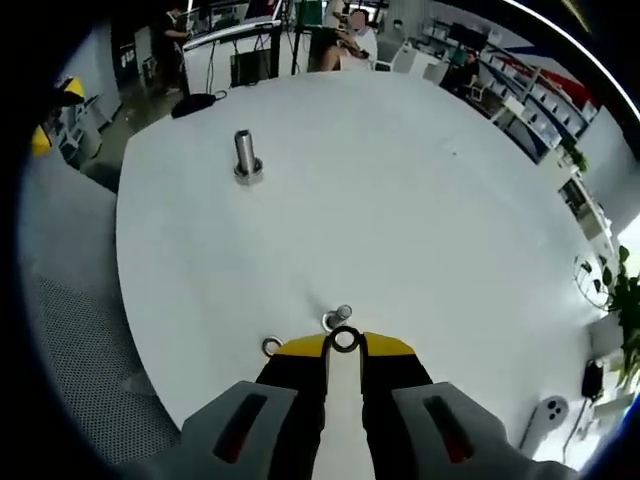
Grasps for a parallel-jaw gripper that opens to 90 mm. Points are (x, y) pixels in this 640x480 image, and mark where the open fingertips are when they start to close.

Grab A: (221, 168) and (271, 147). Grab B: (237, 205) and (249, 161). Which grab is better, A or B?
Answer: A

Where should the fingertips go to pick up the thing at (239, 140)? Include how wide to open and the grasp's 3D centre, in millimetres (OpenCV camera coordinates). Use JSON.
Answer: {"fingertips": [[225, 159], [267, 152]], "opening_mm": 50, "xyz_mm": [-99, -96, 208]}

